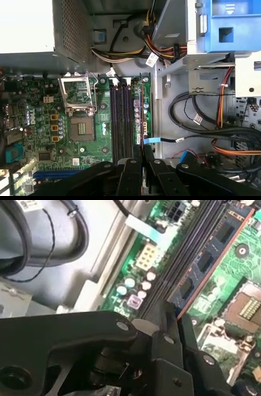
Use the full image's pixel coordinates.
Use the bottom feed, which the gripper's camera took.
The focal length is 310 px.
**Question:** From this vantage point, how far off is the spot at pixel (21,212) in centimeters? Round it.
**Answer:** Approximately 24 centimeters

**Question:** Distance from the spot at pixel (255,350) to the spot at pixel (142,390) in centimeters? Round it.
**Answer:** Approximately 23 centimeters

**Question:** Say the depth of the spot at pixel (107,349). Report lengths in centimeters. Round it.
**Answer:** Approximately 10 centimeters

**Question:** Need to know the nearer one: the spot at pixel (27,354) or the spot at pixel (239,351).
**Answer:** The spot at pixel (27,354)

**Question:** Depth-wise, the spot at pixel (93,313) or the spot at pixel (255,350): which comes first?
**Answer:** The spot at pixel (93,313)

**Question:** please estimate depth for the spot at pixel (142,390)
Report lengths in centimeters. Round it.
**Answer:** Approximately 10 centimeters

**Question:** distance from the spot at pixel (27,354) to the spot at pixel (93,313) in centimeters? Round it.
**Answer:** Approximately 3 centimeters

